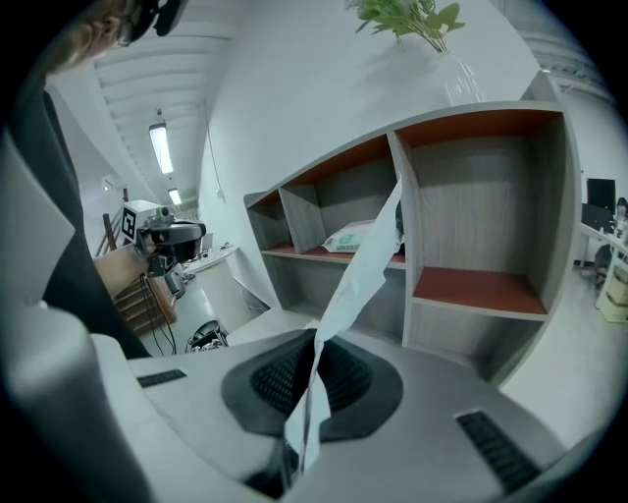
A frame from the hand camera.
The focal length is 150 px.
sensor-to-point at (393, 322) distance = 0.444 m
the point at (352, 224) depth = 0.368 m
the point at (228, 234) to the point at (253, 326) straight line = 1.375 m
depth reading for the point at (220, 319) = 1.130 m
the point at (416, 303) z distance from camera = 0.234 m
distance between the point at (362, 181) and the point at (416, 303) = 0.313 m
